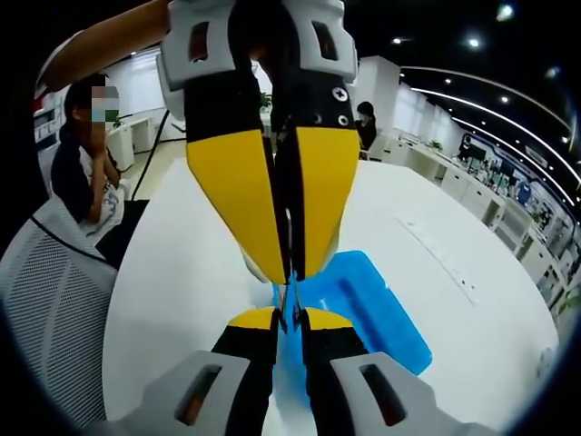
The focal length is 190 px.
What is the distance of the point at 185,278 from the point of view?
0.218m

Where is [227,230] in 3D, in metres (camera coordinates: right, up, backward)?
(-0.109, -0.014, -0.310)

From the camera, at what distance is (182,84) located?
40 millimetres

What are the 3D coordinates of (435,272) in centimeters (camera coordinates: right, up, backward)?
(27.2, -9.5, -28.4)

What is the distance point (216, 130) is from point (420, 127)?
606.1 centimetres

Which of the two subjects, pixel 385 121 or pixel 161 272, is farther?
pixel 385 121

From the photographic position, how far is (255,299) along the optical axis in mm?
214

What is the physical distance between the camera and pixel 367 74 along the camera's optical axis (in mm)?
3019

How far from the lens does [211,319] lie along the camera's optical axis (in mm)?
181

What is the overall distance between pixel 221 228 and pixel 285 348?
0.217m

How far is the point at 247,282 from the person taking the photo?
233 millimetres

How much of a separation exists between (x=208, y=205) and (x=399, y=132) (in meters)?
5.180

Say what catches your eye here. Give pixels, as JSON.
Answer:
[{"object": "tweezers", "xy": [294, 315]}]

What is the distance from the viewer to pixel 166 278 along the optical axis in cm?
20.9

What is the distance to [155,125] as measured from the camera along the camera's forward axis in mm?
2987

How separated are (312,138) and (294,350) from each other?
0.585 feet

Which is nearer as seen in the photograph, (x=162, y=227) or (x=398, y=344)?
(x=398, y=344)

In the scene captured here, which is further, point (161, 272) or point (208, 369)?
point (161, 272)
